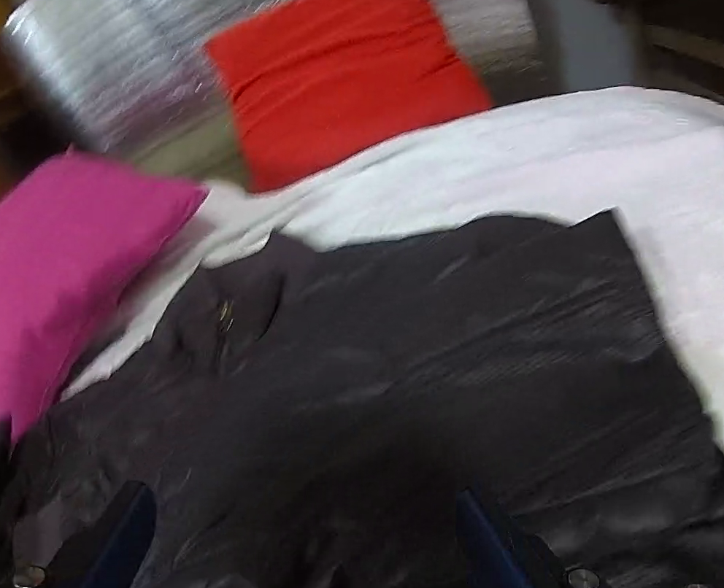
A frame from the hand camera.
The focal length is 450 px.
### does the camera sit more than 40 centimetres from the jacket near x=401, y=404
No

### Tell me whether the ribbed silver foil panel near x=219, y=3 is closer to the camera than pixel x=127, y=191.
No

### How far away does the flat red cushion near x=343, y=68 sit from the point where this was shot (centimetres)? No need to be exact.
64 centimetres

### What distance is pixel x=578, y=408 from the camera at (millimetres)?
155 millimetres

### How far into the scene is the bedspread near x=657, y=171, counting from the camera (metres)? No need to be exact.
0.32 metres

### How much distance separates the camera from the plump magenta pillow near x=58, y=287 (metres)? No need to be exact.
0.37 metres

